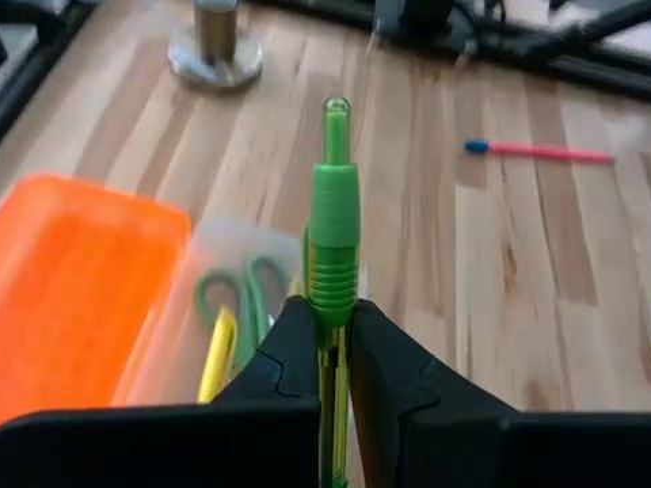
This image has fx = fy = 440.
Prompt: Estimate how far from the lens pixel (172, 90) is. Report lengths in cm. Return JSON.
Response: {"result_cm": 43.4}

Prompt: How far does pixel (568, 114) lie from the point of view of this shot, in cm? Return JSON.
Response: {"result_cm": 53.6}

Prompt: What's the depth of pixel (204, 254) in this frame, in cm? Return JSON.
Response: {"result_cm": 33.0}

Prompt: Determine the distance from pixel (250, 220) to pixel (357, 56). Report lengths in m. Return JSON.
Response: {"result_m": 0.266}

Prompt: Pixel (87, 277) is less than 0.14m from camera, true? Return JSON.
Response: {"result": false}

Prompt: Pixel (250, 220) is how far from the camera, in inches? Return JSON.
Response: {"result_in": 14.7}

